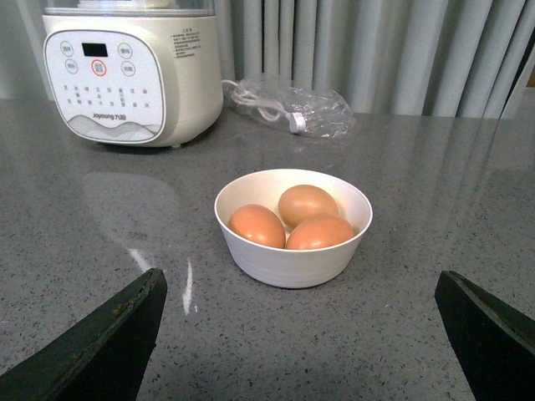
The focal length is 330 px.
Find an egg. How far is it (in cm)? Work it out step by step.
Pixel: (253, 221)
Endpoints: (232, 213), (285, 235)
Size in the image = √((285 - 232)² + (235 - 213)²) = 57 px
Real size ≈ 4.3 cm
Depth = focal length · real size / size in the image = 330 · 4.3 / 57 = 24.9 cm
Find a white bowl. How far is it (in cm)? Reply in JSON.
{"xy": [279, 267], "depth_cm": 21.6}
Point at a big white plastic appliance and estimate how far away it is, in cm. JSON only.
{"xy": [132, 64], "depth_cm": 37.1}
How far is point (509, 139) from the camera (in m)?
0.528
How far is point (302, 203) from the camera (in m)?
0.270
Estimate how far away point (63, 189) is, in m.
0.365
